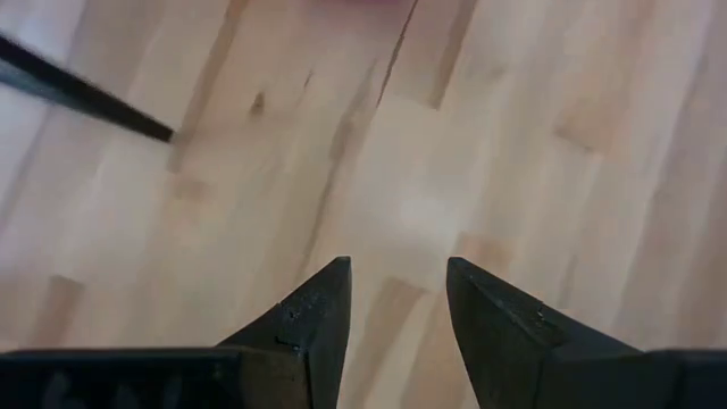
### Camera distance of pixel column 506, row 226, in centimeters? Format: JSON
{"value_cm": 27.6}

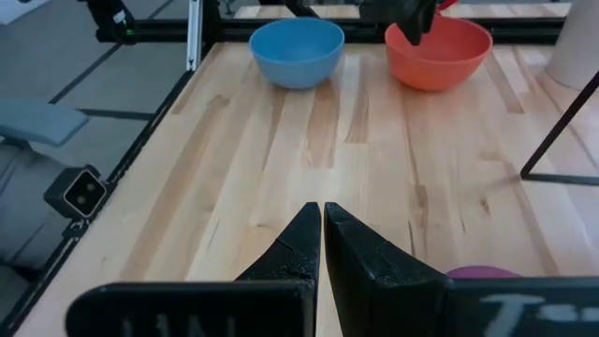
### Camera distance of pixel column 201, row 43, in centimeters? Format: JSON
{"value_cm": 60.3}

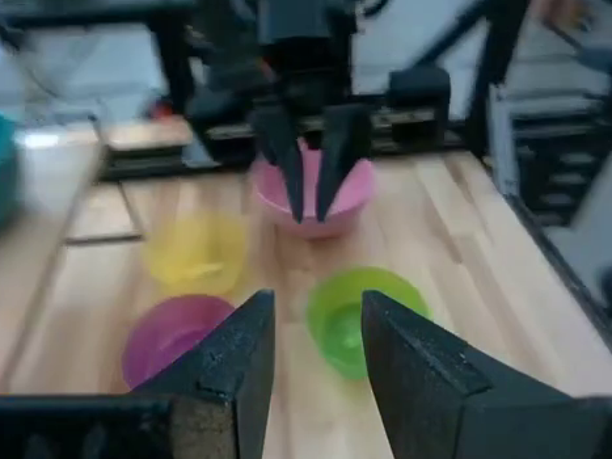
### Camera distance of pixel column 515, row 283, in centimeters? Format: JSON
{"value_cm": 49.4}

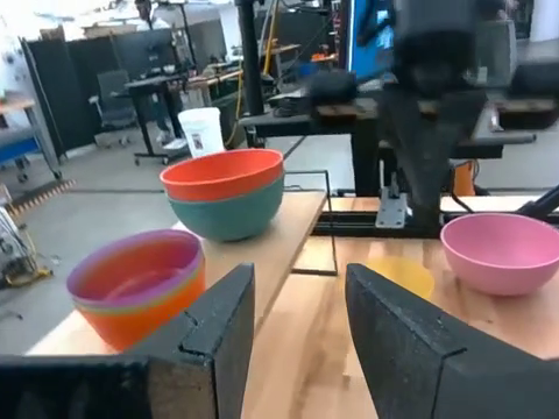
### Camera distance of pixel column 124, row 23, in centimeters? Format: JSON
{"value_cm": 501.6}

